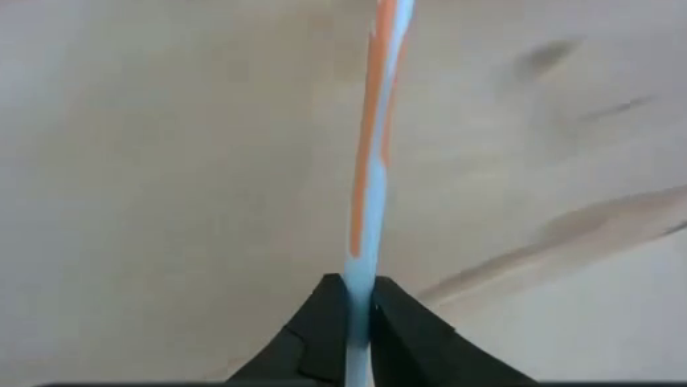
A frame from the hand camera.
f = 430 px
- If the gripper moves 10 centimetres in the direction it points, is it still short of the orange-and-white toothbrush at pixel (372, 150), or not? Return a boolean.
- False
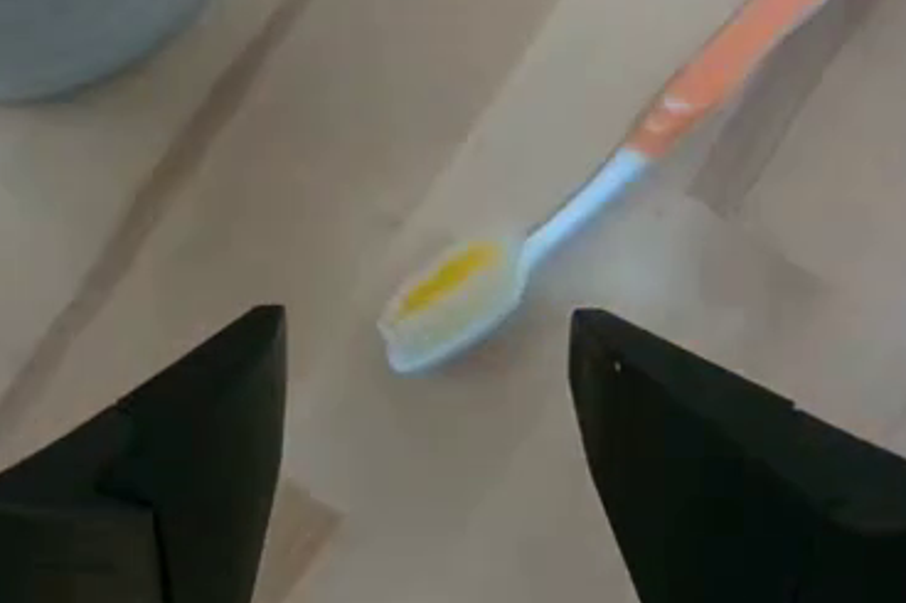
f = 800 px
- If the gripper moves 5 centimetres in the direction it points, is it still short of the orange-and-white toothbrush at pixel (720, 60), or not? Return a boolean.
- True
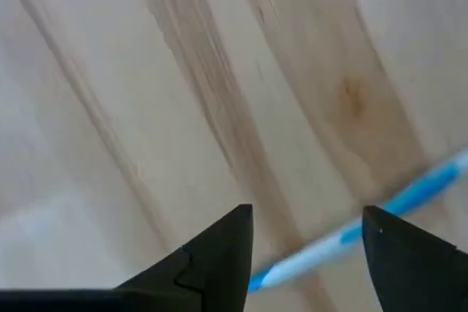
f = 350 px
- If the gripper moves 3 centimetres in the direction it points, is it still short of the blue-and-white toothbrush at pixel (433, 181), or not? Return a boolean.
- True
